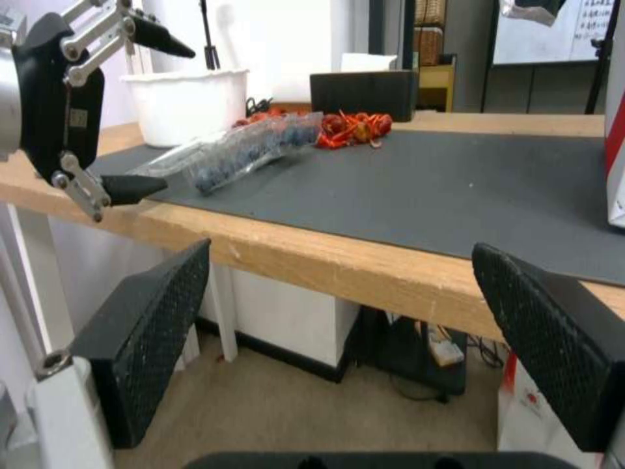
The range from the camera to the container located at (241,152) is 14.7 inches.
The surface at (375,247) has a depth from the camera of 9.2 inches.
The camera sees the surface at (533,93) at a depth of 87.1 inches.
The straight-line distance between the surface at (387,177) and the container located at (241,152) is 6.8 inches.
